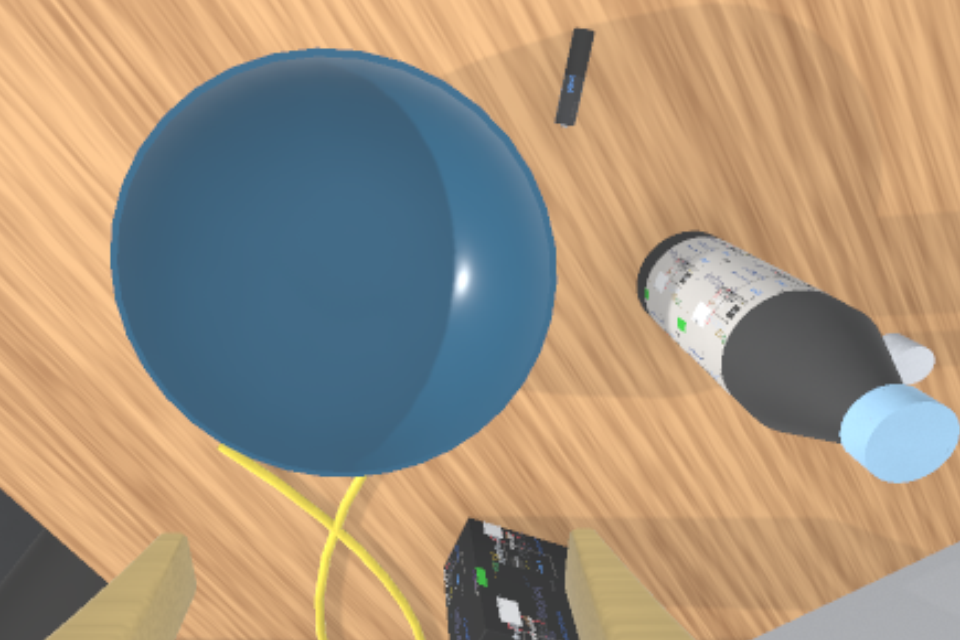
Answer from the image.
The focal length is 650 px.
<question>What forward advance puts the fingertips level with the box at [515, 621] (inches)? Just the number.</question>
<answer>6.2</answer>
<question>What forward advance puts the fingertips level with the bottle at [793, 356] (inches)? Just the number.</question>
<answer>4.3</answer>
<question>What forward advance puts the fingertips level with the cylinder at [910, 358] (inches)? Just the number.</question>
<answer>9.1</answer>
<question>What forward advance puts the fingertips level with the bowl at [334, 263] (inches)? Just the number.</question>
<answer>9.4</answer>
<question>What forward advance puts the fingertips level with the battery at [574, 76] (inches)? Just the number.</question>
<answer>9.4</answer>
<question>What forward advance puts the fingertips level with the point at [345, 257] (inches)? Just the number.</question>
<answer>9.4</answer>
